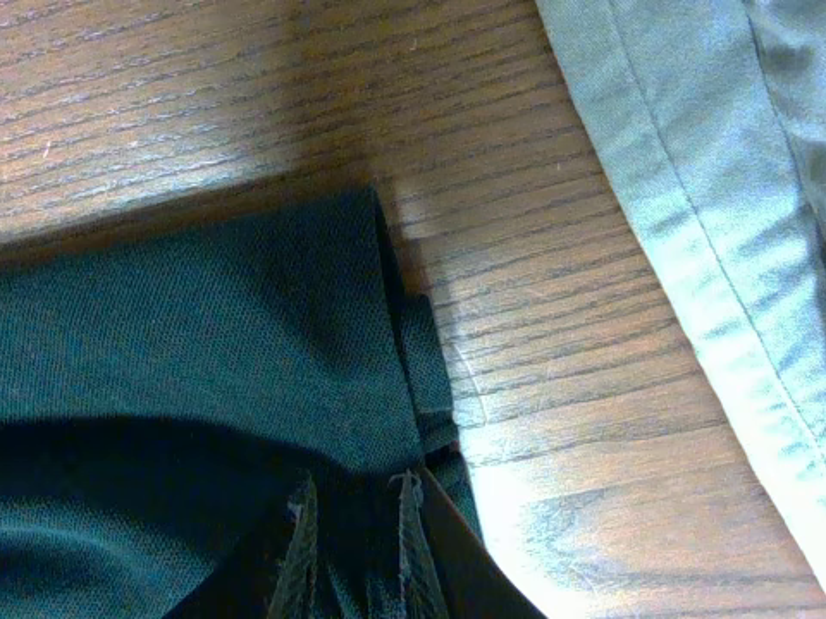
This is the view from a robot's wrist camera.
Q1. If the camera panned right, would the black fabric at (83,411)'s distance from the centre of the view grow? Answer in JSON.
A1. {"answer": "yes"}

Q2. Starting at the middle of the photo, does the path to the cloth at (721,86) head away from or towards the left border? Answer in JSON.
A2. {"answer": "away from"}

